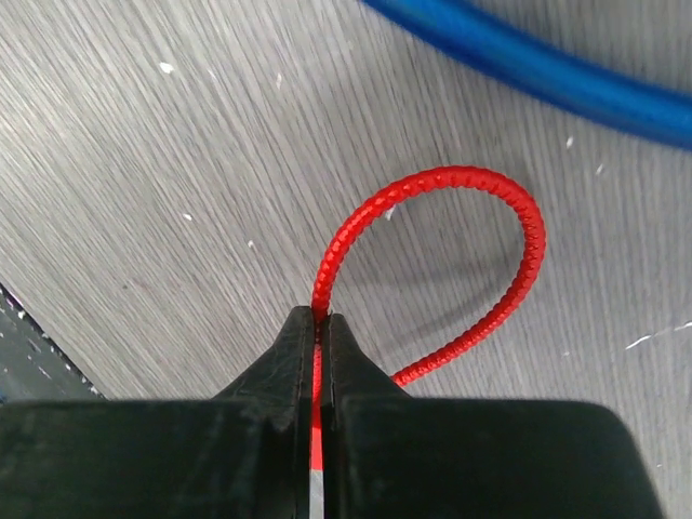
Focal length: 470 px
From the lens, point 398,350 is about 18.1cm away.
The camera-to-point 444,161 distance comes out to 13.4cm.
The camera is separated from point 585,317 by 15.8cm.
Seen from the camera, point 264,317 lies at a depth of 18.2cm.
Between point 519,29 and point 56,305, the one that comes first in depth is point 519,29.
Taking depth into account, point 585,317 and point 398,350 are 6.6cm apart.
